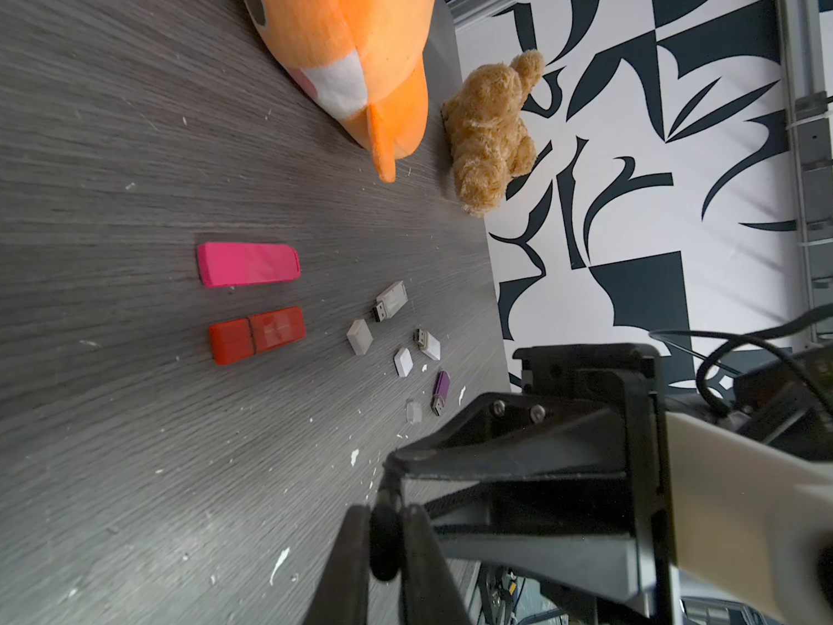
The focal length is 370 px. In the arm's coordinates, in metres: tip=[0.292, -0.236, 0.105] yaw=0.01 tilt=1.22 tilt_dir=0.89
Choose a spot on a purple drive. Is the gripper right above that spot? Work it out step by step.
Purple drive: at (440, 389)
Going straight down, the gripper lands at: (169, 508)
Offset right in the picture ≈ 0.269 m
Offset up in the picture ≈ 0.080 m
Picture right, in the arm's axes = (cos(yaw), sin(yaw)) = (cos(0.01), sin(0.01)) = (1.000, 0.010)
Picture up, in the arm's axes = (-sin(yaw), cos(yaw)) = (-0.010, 1.000)
Move = offset right × picture right + offset up × picture up = 0.269 × (1.000, 0.010) + 0.080 × (-0.010, 1.000) = (0.268, 0.083) m
Goal = tip + move = (0.292, -0.236) + (0.268, 0.083) = (0.560, -0.153) m
Distance to move = √(0.268² + 0.083²) = 0.281 m
Lined up (within 0.02 m)? 0.281 ≥ 0.02, so no
